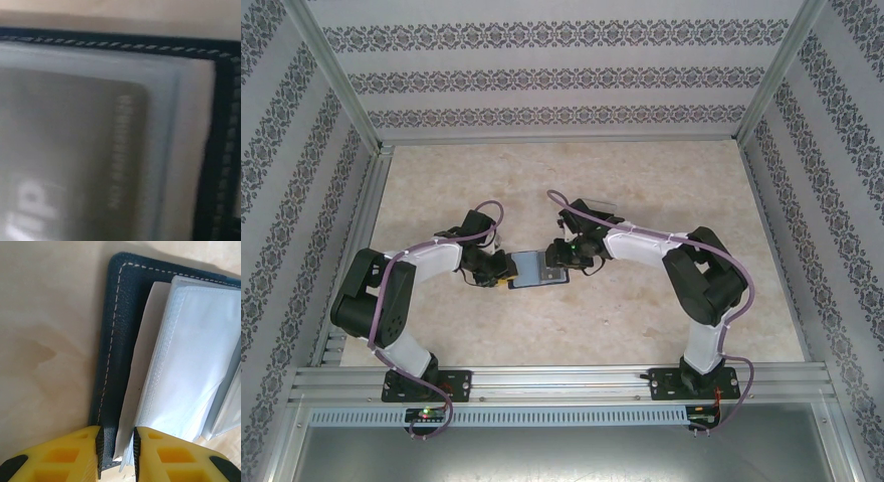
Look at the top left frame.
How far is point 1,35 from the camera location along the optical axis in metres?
0.116

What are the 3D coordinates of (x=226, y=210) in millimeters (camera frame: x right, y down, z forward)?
(24, 21, 100)

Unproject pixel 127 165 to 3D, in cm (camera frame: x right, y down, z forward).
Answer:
(0.1, 1.1, 10.0)

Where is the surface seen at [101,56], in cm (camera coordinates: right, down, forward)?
(-0.5, -1.5, 10.0)

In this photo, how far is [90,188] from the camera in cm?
10.4

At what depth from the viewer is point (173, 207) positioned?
0.099 m

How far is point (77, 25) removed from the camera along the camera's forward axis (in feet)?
0.360

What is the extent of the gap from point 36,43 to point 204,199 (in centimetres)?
5.7

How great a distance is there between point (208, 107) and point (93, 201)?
36 mm

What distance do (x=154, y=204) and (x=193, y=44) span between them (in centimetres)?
3.8

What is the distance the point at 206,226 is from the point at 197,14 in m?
0.049

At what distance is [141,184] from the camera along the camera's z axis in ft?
0.325

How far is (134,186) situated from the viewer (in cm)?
10.0

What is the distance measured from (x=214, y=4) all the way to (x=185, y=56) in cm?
1.3

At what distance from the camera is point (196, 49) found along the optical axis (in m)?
0.097

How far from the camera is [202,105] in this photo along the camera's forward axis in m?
0.096

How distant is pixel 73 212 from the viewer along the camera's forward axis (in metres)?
0.106
